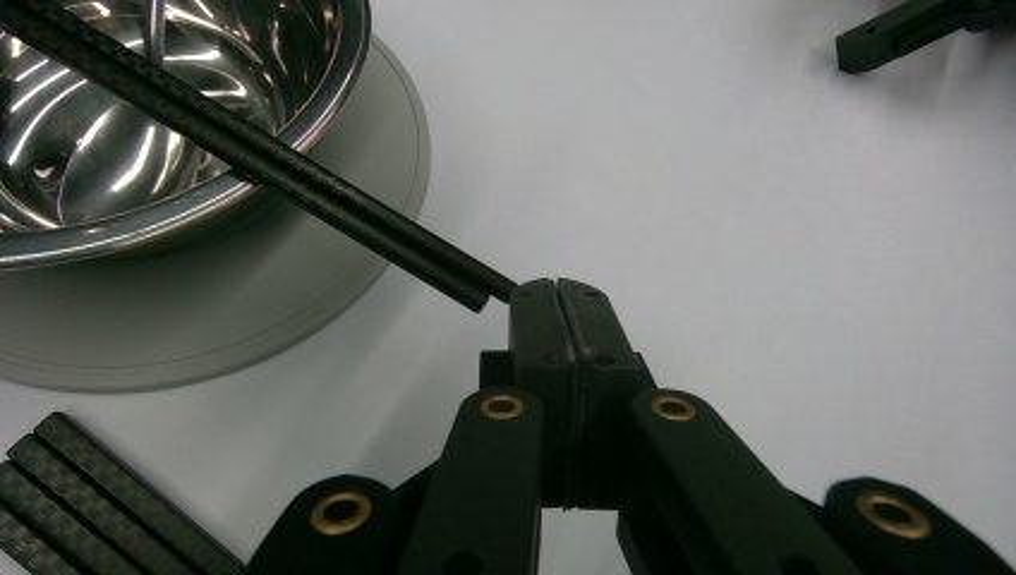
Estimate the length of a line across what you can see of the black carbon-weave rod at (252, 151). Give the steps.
Real span ≈ 1.0 cm
Edges: (238, 176), (264, 133)
Span in pixels = √((264 − 238)² + (176 − 133)²) = 50 px
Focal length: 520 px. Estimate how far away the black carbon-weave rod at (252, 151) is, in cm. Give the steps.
Depth = focal length × real span ÷ span in pixels = 520 × 1.0 ÷ 50 = 10.4 cm
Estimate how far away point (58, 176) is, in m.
0.145
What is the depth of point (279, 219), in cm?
15.5
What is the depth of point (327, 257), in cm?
15.3
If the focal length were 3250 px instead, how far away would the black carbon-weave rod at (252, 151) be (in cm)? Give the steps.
Depth = focal length × real span ÷ span in pixels = 3250 × 1.0 ÷ 50 = 65.0 cm
